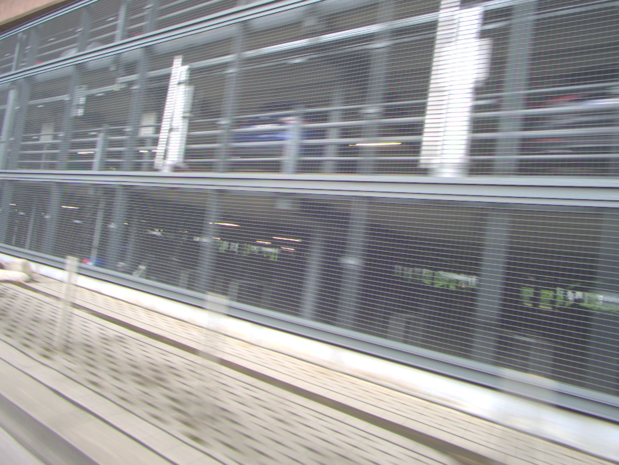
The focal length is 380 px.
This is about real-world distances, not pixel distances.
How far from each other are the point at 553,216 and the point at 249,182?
382cm

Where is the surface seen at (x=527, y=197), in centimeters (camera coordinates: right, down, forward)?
(212, -33, 372)

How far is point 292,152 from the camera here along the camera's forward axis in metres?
5.48

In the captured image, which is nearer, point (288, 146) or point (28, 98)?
point (288, 146)

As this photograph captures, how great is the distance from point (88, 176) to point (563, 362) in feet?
36.5

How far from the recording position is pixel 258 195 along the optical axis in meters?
5.68

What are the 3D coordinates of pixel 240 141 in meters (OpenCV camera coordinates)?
(-1.21, -1.54, 6.77)

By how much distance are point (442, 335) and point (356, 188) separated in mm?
6831

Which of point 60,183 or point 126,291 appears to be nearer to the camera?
point 126,291

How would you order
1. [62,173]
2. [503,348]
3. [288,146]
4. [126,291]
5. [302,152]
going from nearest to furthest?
[288,146], [302,152], [126,291], [62,173], [503,348]

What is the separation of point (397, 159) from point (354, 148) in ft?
1.77

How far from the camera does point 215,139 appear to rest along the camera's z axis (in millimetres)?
6104

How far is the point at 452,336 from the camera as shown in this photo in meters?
10.1

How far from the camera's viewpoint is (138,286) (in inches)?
260

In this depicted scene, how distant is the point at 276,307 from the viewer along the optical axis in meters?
10.6

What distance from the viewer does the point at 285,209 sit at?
529cm

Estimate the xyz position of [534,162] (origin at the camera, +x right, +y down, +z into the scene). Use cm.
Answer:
(227, -68, 387)

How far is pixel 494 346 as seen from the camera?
9.44 meters

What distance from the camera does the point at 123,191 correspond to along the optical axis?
286 inches

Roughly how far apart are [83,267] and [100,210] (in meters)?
1.17

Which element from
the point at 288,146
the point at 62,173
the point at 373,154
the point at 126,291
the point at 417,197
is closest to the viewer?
the point at 417,197

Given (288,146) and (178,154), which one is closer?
(288,146)

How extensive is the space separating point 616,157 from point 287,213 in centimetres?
360
